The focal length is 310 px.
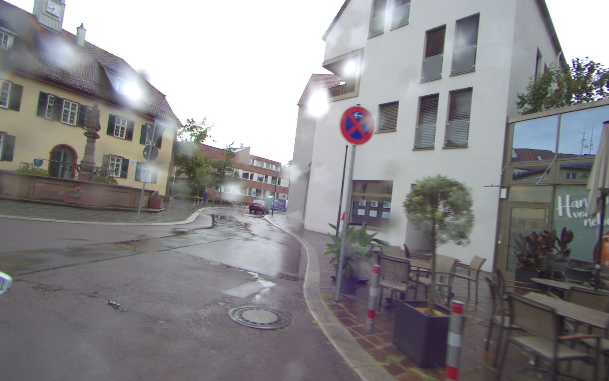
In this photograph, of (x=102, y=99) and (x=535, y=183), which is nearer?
(x=535, y=183)

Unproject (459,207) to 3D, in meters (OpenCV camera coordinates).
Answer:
(1.63, 0.09, 3.32)

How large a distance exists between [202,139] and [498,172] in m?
36.2

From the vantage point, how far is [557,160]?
984cm

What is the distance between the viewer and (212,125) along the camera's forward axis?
129ft

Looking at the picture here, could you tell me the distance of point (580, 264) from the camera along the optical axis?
29.6 ft

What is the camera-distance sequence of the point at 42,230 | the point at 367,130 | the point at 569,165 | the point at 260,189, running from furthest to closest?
the point at 260,189, the point at 569,165, the point at 42,230, the point at 367,130

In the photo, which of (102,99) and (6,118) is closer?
(6,118)

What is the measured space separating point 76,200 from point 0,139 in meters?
17.0

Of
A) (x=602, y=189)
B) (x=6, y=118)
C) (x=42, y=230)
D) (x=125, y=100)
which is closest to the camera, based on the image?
(x=602, y=189)

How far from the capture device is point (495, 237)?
439 inches

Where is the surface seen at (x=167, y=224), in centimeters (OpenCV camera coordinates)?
(-528, 94, 1194)

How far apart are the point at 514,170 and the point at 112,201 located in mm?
16310

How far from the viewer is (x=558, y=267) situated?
27.3ft

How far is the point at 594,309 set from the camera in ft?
13.1

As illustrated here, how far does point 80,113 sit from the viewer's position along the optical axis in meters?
22.5

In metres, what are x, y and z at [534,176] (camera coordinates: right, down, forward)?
(7.59, -0.74, 10.40)

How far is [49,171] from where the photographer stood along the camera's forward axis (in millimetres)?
21172

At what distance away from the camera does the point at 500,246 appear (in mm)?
11107

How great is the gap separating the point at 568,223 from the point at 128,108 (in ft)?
92.6

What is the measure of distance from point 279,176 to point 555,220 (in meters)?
62.9

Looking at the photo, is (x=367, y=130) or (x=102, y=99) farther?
(x=102, y=99)

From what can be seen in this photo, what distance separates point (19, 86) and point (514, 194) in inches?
1081
